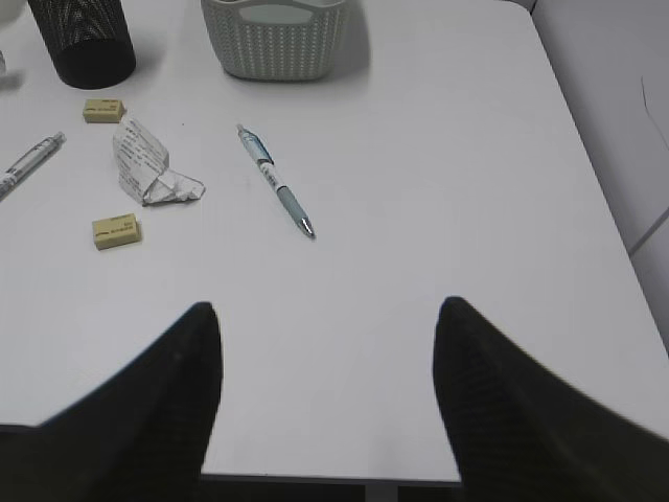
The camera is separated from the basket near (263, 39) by 488 mm.
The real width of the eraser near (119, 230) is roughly 22 mm.
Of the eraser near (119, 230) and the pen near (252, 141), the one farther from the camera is the pen.
